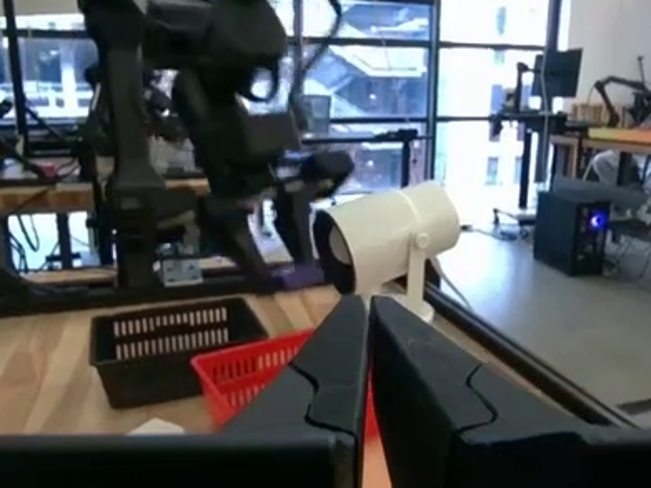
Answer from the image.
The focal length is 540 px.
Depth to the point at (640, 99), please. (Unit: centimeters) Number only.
324.4
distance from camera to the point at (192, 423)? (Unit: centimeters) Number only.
45.9
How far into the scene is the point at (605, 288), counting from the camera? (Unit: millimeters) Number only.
3073
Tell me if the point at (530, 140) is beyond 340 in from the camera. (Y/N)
N
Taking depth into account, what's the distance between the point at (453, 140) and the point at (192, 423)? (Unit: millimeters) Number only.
4638
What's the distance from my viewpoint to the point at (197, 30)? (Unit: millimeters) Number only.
441
